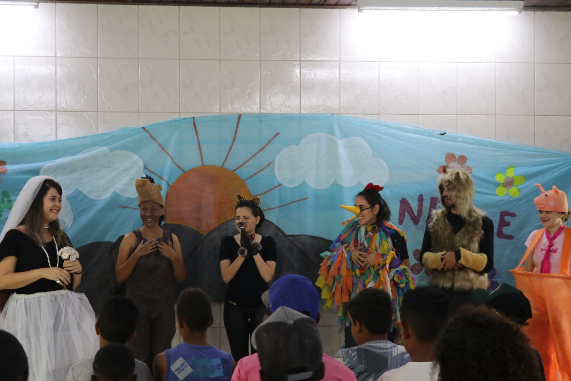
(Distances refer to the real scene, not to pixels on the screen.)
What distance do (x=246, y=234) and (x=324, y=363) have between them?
6.96 feet

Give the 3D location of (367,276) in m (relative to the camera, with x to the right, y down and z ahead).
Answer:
(0.50, 0.53, 3.62)

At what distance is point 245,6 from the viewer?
14.7 ft

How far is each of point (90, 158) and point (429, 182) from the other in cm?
248

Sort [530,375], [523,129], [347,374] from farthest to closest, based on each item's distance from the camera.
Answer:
1. [523,129]
2. [347,374]
3. [530,375]

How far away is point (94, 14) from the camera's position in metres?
4.34

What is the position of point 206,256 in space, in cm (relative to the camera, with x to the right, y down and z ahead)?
(-57, 48, 420)

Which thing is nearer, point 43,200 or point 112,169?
point 43,200

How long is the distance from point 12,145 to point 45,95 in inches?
17.9

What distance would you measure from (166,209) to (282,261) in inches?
36.4

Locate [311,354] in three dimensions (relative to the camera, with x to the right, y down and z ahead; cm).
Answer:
(6, 39, 138)

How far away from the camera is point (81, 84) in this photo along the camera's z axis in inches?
170

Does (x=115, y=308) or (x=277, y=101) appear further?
(x=277, y=101)

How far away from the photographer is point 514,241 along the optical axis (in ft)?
14.5

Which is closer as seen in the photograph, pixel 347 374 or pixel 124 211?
pixel 347 374

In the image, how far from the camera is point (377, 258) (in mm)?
3633

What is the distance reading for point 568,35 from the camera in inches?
185

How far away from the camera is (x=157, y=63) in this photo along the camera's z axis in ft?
14.4

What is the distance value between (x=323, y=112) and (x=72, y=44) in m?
1.95

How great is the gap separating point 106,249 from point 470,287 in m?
2.47

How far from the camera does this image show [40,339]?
113 inches

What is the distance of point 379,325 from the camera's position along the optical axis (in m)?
2.14

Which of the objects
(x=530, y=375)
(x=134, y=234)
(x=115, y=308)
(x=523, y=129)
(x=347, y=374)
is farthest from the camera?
(x=523, y=129)
